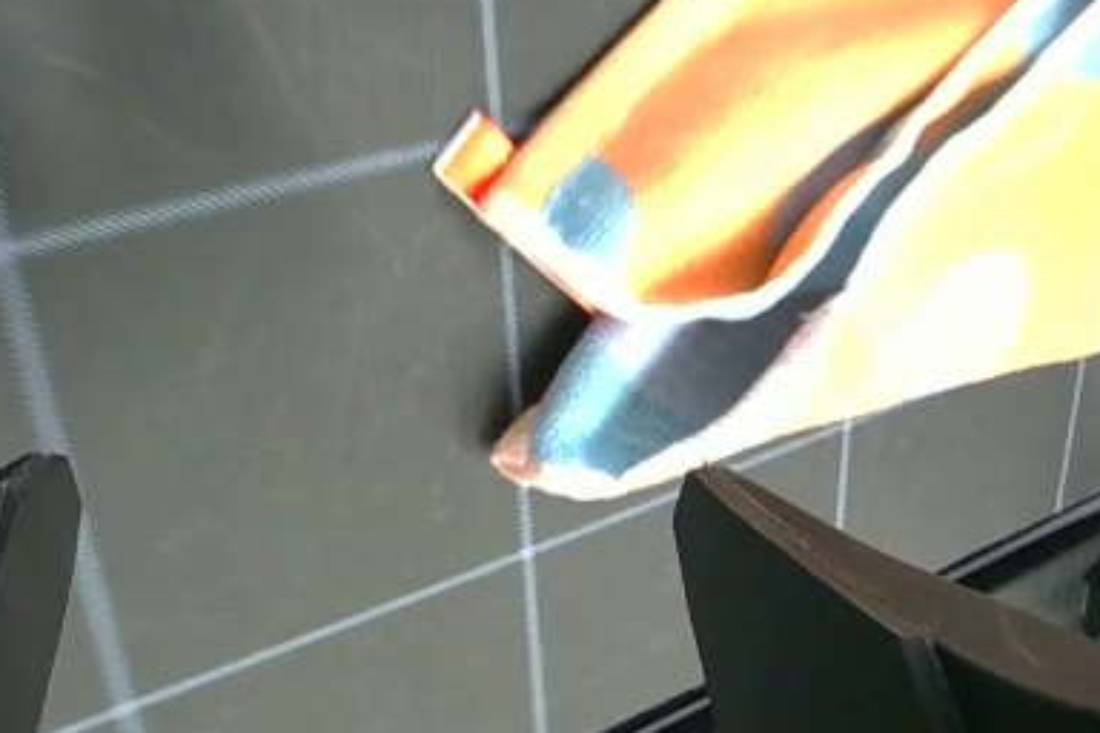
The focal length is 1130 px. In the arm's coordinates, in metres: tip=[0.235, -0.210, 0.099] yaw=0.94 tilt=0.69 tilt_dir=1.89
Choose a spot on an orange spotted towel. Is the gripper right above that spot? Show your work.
Orange spotted towel: at (961, 118)
Where the gripper would land: (186, 314)
Offset right in the picture ≈ 0.178 m
Offset up in the picture ≈ 0.032 m
Picture right, in the arm's axes = (cos(yaw), sin(yaw)) = (cos(0.94), sin(0.94)) = (0.590, 0.808)
Picture up, in the arm's axes = (-sin(yaw), cos(yaw)) = (-0.808, 0.590)
Move = offset right × picture right + offset up × picture up = 0.178 × (0.590, 0.808) + 0.032 × (-0.808, 0.590) = (0.079, 0.163) m
New position = tip + move = (0.235, -0.210) + (0.079, 0.163) = (0.314, -0.047) m
Distance to move = √(0.079² + 0.163²) = 0.181 m
Lined up (within 0.02 m)? 0.181 ≥ 0.02, so no
